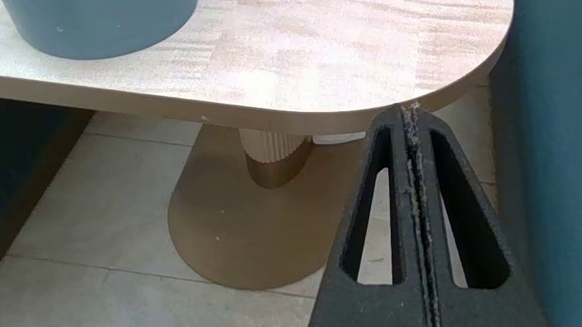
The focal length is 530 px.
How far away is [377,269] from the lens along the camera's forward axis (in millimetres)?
1098

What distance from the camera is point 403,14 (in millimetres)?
365

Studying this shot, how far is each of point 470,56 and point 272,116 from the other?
0.135 m

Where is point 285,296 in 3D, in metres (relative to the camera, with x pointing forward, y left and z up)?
(1.003, 0.007, -0.249)

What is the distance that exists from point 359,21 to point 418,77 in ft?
0.228

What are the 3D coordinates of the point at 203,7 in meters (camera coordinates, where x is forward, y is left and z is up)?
(0.382, 0.061, 0.111)

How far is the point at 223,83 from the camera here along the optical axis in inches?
13.04

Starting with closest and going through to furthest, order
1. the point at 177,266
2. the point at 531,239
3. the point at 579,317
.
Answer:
the point at 579,317, the point at 531,239, the point at 177,266

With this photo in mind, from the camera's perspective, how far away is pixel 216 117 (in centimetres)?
32.8

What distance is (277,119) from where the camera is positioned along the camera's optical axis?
0.318 metres

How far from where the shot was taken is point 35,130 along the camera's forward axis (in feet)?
3.642

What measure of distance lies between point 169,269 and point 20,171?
0.345 meters

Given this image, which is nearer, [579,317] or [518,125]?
[579,317]

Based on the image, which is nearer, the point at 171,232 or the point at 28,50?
the point at 28,50

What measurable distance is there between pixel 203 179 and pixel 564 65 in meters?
0.764

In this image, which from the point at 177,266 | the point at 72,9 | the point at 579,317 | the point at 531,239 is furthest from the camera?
the point at 177,266

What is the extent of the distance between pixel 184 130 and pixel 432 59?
1.005 m

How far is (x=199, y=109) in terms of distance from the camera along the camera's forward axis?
0.328m

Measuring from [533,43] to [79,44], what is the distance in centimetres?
68.4

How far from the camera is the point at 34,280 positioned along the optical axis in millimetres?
1071

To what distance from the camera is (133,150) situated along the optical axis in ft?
4.107

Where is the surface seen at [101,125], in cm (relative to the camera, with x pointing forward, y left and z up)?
(130.7, 44.2, 9.1)

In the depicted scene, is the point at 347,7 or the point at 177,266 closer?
the point at 347,7
